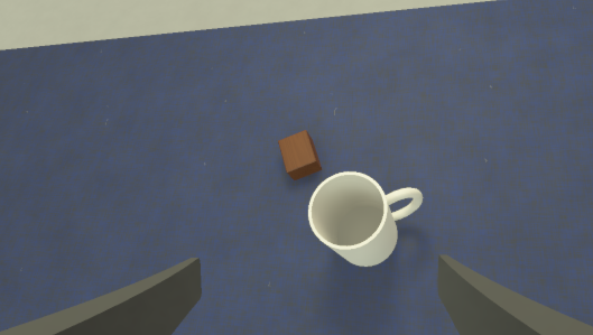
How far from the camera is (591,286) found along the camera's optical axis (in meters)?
0.345

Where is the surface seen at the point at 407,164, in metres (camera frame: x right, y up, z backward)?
(0.145, 0.004, -0.462)

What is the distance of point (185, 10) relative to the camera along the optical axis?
182.4cm

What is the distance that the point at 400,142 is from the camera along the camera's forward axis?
0.476m

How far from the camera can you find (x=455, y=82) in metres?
0.482

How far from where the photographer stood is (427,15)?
1.764ft

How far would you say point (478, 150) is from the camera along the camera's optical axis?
1.436 ft

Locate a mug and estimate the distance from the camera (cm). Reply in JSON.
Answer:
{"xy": [358, 216], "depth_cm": 45.4}

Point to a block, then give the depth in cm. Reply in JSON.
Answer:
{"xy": [299, 155], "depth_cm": 48.3}

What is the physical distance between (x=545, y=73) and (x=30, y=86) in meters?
0.847

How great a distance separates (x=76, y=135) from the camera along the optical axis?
67.3 centimetres

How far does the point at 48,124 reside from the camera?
2.311 ft

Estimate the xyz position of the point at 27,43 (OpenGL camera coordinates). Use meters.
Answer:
(-1.295, 0.613, -2.098)

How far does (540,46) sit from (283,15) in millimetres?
1305
